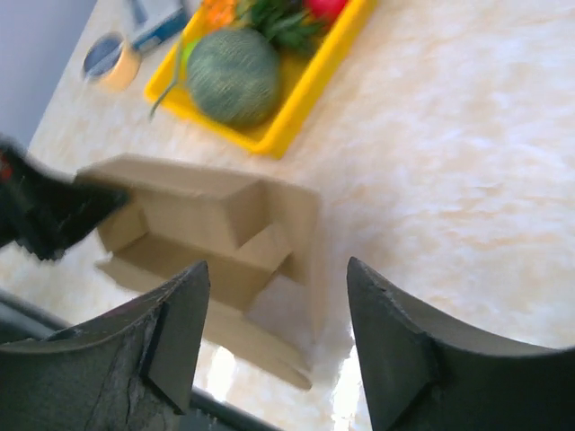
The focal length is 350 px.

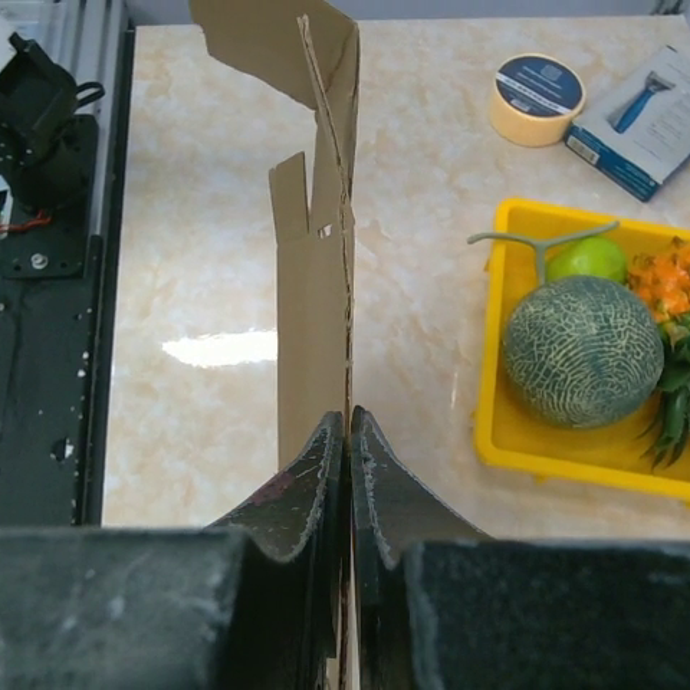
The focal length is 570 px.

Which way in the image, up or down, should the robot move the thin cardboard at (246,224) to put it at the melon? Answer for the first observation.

up

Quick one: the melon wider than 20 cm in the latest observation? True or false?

false

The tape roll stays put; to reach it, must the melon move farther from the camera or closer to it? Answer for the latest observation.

farther

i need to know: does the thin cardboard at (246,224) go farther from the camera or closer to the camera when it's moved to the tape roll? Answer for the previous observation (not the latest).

farther

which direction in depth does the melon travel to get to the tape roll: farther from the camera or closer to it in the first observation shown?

farther

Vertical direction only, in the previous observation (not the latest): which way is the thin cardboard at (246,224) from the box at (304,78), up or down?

down

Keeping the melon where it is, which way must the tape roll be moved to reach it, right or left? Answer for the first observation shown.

right

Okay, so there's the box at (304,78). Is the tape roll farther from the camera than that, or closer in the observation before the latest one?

farther

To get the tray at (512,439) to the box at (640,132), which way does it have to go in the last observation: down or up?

up

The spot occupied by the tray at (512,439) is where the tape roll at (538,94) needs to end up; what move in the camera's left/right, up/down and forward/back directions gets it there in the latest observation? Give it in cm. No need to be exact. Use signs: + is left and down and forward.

(6, 35, -13)

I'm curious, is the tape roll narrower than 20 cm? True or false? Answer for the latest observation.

true

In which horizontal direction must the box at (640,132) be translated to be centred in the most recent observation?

left

